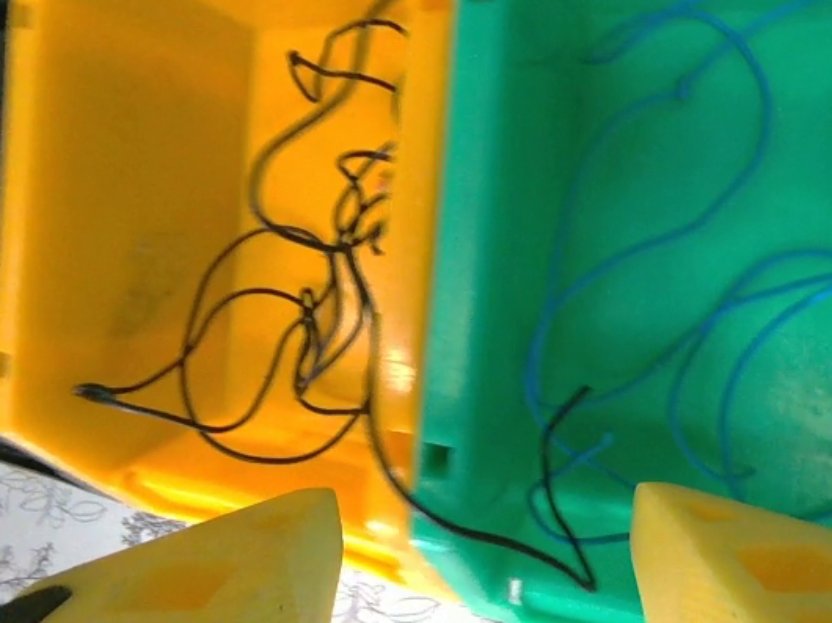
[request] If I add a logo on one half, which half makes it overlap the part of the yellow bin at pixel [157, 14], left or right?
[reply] left
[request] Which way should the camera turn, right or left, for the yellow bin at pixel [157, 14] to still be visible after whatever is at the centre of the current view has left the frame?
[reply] left
